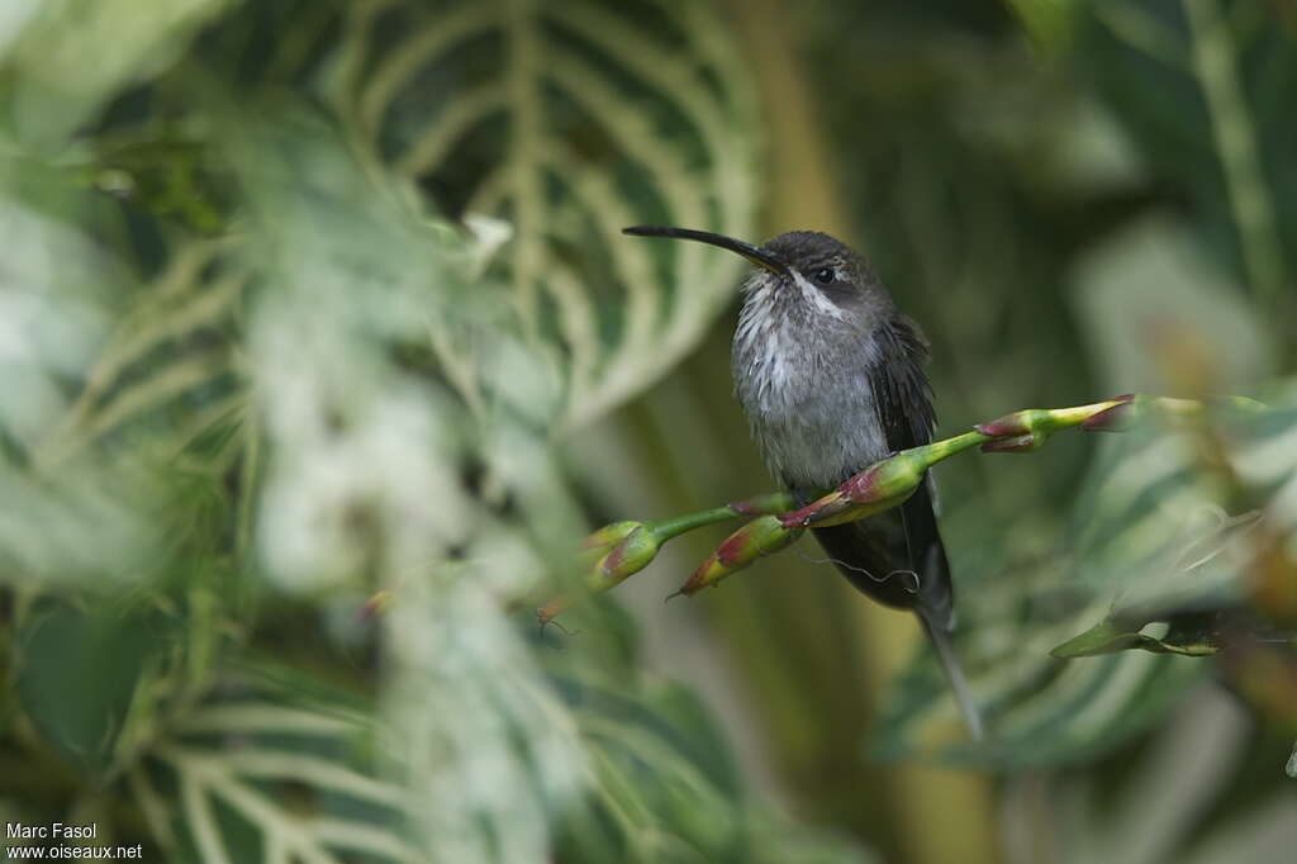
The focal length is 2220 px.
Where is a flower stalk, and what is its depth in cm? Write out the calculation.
Location: (849, 497)
Opposite edges: (537, 611), (1258, 403)
Size in pixels = sqrt((1258 - 537)**2 + (611 - 403)**2) = 750 px
Actual size ~ 13.0 cm
Distance = focal length * actual size / size in pixels = 2220 * 13.0 / 750 = 38.5 cm
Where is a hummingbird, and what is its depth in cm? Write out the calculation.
Location: (841, 413)
Opposite edges: (770, 241), (977, 736)
Size in pixels = sqrt((977 - 770)**2 + (736 - 241)**2) = 537 px
Actual size ~ 11.3 cm
Distance = focal length * actual size / size in pixels = 2220 * 11.3 / 537 = 46.7 cm
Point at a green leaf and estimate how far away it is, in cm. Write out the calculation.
Location: (86, 677)
Opposite edges: (55, 748), (113, 609)
Size in pixels = sqrt((113 - 55)**2 + (748 - 609)**2) = 151 px
Actual size ~ 3.2 cm
Distance = focal length * actual size / size in pixels = 2220 * 3.2 / 151 = 47.0 cm
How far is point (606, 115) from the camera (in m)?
0.636
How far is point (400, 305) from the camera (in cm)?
48.2
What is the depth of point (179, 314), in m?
0.578
